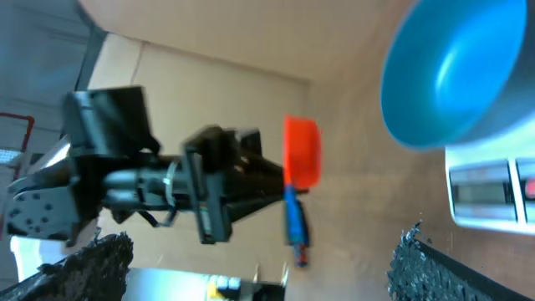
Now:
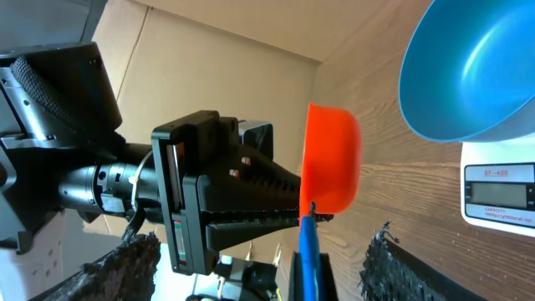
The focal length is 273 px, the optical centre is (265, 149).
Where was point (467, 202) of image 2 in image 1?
[455, 203]
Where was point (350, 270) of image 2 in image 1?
[355, 282]
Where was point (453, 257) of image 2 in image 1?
hidden
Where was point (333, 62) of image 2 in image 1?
[323, 80]
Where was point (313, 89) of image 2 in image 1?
[306, 107]
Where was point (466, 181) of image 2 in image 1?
[452, 182]
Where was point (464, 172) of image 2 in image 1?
[449, 174]
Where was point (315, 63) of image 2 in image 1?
[306, 83]
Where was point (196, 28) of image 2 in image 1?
[190, 58]
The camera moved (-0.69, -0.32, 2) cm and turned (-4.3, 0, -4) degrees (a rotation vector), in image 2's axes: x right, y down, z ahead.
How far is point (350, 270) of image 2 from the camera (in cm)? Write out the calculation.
Same point in image 1: (355, 282)
Lens distortion: small
Without the rotation = (355, 282) rotated by (4.3, 0, 4) degrees = (344, 263)
Parallax in y = 263 - 270 = -7 px, too small to triangulate
Estimated depth ≈ 50.8 cm
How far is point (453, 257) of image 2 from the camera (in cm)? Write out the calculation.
Same point in image 1: hidden, so can't triangulate
Estimated depth ≈ 31.0 cm
